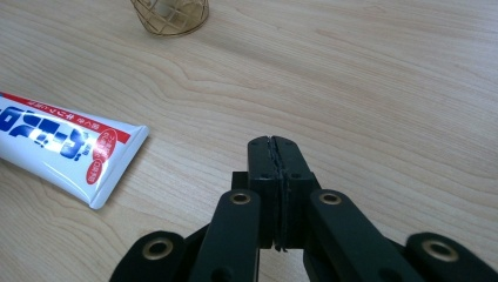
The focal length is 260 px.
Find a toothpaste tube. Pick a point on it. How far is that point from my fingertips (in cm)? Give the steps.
Where the fingertips would meet: at (268, 155), depth ~ 11.2 cm
Toothpaste tube: at (73, 147), depth ~ 16.2 cm
Forward = object depth - fingertip depth = 16.2 - 11.2 = 5.0 cm
Right of the fingertips ~ -12.1 cm
Down from the fingertips ~ -0.2 cm
Total distance = sqrt(forward**2 + right**2 + down**2) = sqrt(5.0**2 + (-12.1)**2 + (-0.2)**2) = 13.1 cm
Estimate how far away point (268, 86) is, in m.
0.205
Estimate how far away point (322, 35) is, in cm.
23.6
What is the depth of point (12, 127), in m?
0.164
